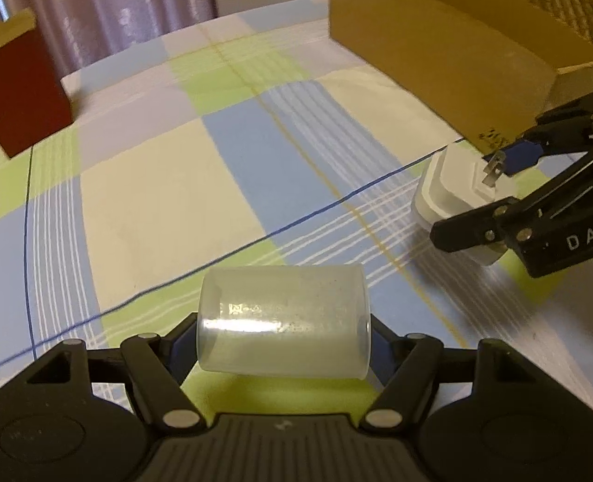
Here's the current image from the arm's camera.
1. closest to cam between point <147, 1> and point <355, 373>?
point <355, 373>
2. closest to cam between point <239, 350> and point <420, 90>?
point <239, 350>
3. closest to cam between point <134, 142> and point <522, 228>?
point <522, 228>
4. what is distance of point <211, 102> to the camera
~14.3 inches
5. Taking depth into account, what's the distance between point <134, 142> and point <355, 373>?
~12.8 inches
